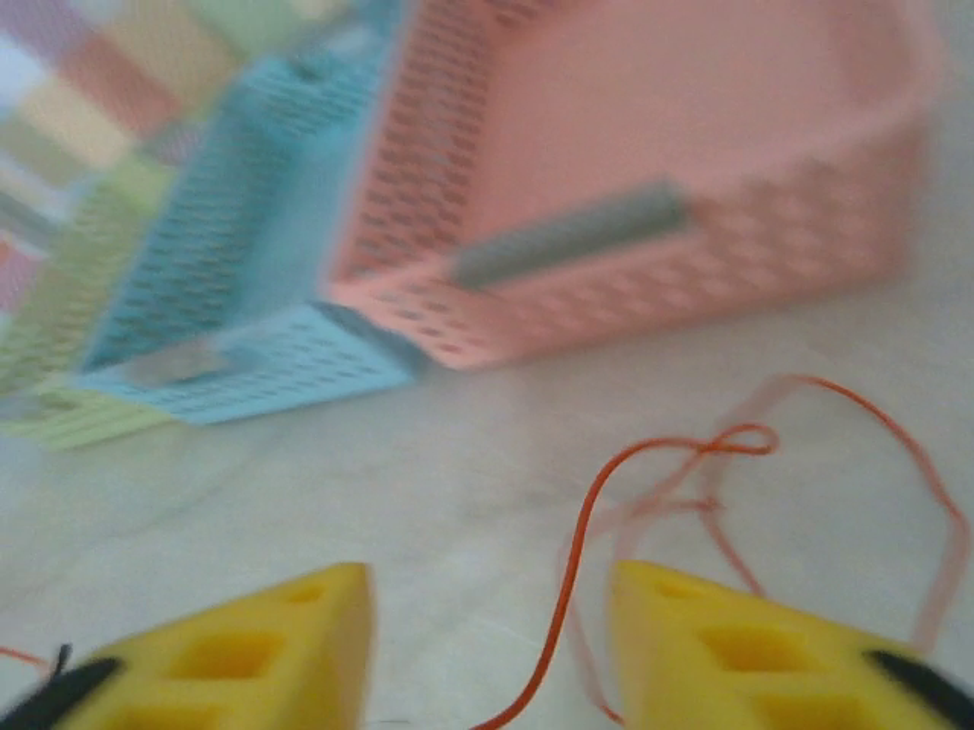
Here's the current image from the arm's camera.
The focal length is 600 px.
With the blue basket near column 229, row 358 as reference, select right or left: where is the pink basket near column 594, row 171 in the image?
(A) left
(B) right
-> (B)
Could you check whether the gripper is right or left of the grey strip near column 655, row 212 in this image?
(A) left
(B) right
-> (A)
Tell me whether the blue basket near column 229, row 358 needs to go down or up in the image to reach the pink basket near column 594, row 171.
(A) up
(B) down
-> (A)
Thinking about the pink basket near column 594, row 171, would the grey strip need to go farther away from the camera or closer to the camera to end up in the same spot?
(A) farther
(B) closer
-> (A)
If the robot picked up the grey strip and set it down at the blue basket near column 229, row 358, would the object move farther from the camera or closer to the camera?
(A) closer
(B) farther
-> (B)
